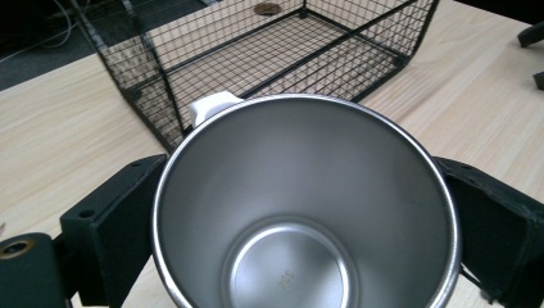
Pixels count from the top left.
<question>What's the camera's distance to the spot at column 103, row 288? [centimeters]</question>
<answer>~6.2 centimeters</answer>
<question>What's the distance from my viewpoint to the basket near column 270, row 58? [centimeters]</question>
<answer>~38.6 centimeters</answer>
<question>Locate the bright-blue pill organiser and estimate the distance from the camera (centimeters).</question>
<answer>not in this picture</answer>
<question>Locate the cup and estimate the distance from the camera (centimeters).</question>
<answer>column 302, row 212, 11.4 centimeters</answer>
